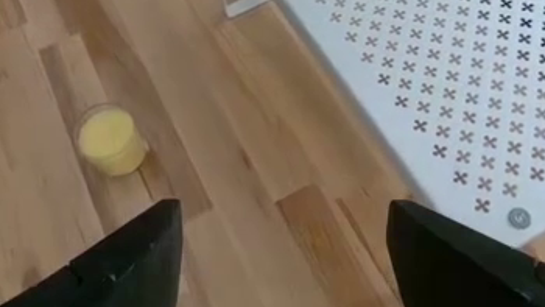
From where this photo was taken, how far away is the yellow candle? 39.8 cm
How wide do my fingers need to spread to hold the yellow candle? 4.6 cm
